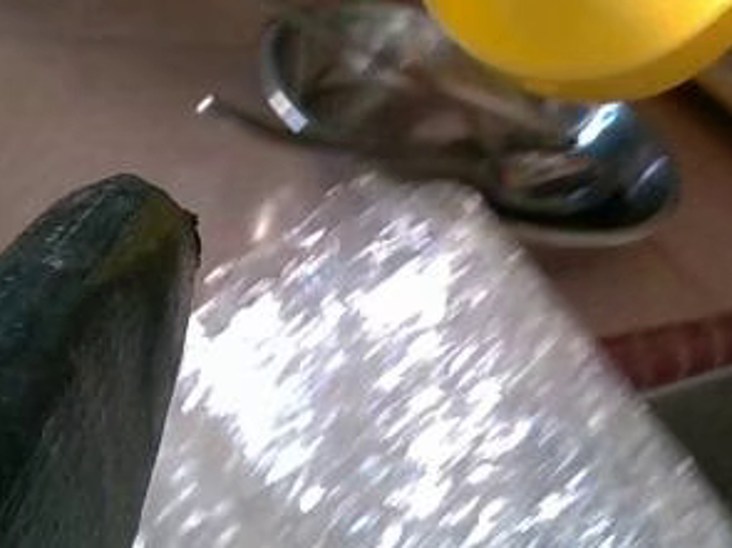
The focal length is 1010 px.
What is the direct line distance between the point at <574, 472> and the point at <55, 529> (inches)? 5.9 inches
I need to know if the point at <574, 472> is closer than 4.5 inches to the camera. no
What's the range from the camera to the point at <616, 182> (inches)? 14.6 inches
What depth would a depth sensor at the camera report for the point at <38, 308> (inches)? 2.8 inches
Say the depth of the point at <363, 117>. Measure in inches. 15.1 inches
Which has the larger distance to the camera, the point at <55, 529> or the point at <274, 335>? the point at <274, 335>
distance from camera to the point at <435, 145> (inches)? 15.4 inches
